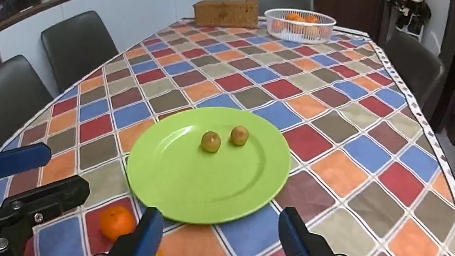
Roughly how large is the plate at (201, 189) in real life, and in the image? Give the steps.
Real size ≈ 21.6 cm
Edges: (126, 166), (290, 166)
Apparent size = 290 - 126 = 164 px
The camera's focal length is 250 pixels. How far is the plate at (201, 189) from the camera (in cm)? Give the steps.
Distance from the camera = focal length * real size / apparent size = 250 * 21.6 / 164 = 32.9 cm
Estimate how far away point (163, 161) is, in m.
0.345
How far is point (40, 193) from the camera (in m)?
0.103
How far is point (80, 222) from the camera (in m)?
0.271
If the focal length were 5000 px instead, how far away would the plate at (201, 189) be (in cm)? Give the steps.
Distance from the camera = focal length * real size / apparent size = 5000 * 21.6 / 164 = 658.5 cm
